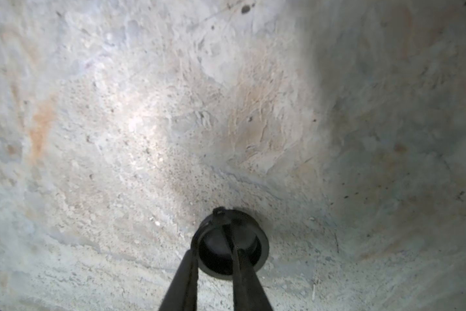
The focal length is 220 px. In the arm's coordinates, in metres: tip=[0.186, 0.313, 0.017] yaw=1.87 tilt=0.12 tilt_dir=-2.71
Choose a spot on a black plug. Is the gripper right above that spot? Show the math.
Black plug: at (230, 241)
Spot straight below the gripper: (211, 245)
Offset right in the picture ≈ 0.009 m
Offset up in the picture ≈ 0.005 m
Picture right, in the arm's axes = (cos(yaw), sin(yaw)) = (cos(1.87), sin(1.87)) = (-0.295, 0.956)
Picture up, in the arm's axes = (-sin(yaw), cos(yaw)) = (-0.956, -0.295)
Move = offset right × picture right + offset up × picture up = 0.009 × (-0.295, 0.956) + 0.005 × (-0.956, -0.295) = (-0.007, 0.007) m
Target = tip + move = (0.186, 0.313) + (-0.007, 0.007) = (0.179, 0.320) m
Distance to move = √((-0.007)² + 0.007²) = 0.010 m
Lined up (within 0.02 m)? 0.010 < 0.02, so yes
